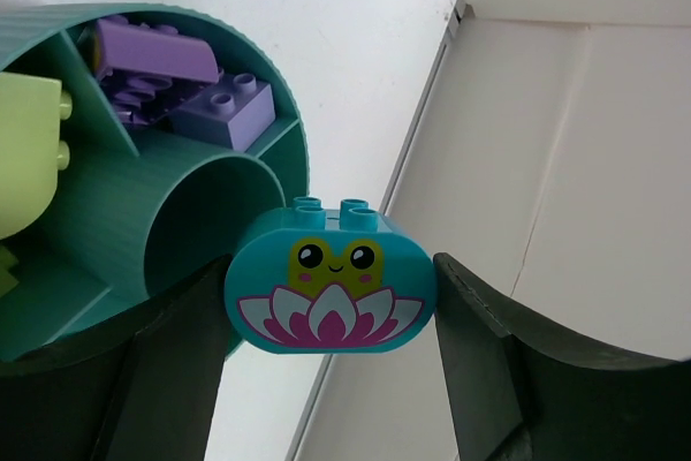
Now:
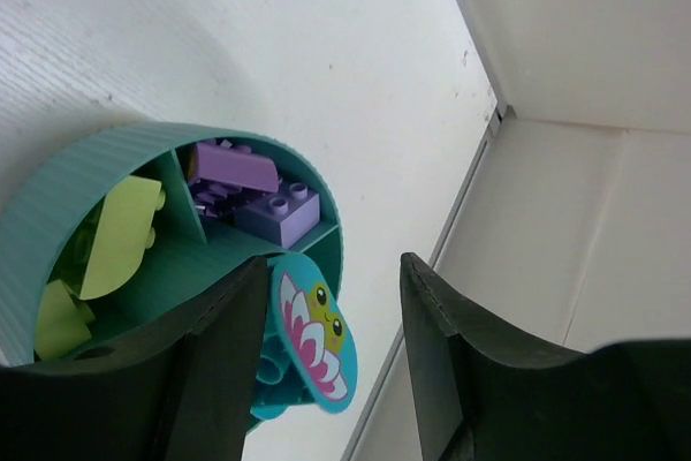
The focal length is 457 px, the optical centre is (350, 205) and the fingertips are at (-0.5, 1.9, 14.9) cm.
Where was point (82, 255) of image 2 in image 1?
out of view
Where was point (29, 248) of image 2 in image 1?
out of view
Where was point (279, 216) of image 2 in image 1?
[225, 115]
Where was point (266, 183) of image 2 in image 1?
[203, 73]
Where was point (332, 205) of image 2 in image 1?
[288, 97]
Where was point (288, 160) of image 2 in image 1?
[226, 41]
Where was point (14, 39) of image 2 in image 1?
out of view
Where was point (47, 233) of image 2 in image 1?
out of view
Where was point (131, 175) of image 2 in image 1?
[13, 73]
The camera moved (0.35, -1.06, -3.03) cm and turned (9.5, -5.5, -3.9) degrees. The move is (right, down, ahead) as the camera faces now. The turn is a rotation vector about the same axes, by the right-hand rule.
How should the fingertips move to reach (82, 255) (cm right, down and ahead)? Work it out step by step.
Same point in image 1: out of view, so can't triangulate
Depth ≈ 16.6 cm
Right of the camera ≈ -9.9 cm
Down from the camera ≈ 1.8 cm
Offset = (right, down, depth) - fingertips = (-9.9, 1.8, 16.6) - (-0.5, 1.9, 14.9) = (-9.4, -0.1, 1.7) cm
Is that point where the fingertips would close? no
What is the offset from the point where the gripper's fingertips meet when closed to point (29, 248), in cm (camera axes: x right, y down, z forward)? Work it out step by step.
Same point in image 1: out of view, so can't triangulate
Depth ≈ 16.0 cm
Right of the camera ≈ -11.4 cm
Down from the camera ≈ 1.5 cm
Offset = (right, down, depth) - fingertips = (-11.4, 1.5, 16.0) - (-0.5, 1.9, 14.9) = (-10.9, -0.4, 1.1) cm
Is that point where the fingertips would close? no
